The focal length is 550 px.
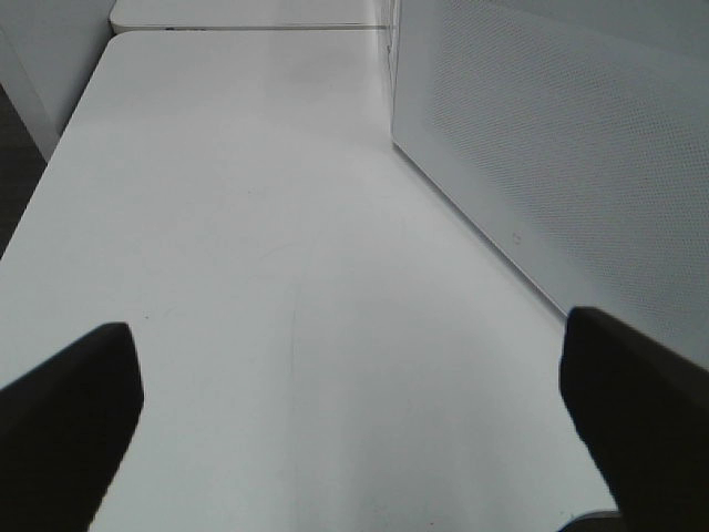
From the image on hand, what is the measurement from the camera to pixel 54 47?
0.570 meters

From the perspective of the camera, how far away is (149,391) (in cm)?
38.5

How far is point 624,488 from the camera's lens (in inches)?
4.06

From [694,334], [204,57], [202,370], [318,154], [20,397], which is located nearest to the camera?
[20,397]

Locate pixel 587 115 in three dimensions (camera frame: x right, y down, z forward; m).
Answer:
(0.137, -0.073, 0.320)

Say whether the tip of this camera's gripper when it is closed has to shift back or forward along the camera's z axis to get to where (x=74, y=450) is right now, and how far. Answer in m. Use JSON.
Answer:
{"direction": "back", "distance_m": 0.027}

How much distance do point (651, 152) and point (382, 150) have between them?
0.956ft

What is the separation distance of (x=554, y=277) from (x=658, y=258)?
0.322ft

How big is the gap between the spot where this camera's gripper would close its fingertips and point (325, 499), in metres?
0.253

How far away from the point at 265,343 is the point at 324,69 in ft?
1.197

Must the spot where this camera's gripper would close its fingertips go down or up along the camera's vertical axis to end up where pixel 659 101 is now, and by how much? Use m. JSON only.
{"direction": "up", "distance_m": 0.102}

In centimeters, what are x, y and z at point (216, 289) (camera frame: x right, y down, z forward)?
(-10.9, 3.9, 44.0)

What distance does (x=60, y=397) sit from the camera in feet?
0.292

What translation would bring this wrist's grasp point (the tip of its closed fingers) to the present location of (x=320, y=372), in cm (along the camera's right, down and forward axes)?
(-2.3, 6.3, 27.2)

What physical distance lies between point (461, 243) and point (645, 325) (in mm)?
164

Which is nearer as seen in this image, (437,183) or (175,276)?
(175,276)

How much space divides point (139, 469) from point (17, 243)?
24.1 centimetres

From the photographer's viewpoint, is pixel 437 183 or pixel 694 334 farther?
pixel 437 183

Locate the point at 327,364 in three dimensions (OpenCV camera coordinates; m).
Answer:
(-0.018, 0.089, 0.398)

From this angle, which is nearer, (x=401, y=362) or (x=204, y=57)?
(x=401, y=362)

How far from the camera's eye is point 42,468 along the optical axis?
0.275 ft

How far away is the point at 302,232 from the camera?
480mm

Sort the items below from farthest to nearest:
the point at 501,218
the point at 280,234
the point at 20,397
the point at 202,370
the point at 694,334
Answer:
the point at 280,234
the point at 501,218
the point at 202,370
the point at 694,334
the point at 20,397

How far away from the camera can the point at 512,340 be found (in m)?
0.410

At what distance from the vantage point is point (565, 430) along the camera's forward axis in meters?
0.367

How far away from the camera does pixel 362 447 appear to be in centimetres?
35.9

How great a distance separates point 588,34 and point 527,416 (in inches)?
9.53
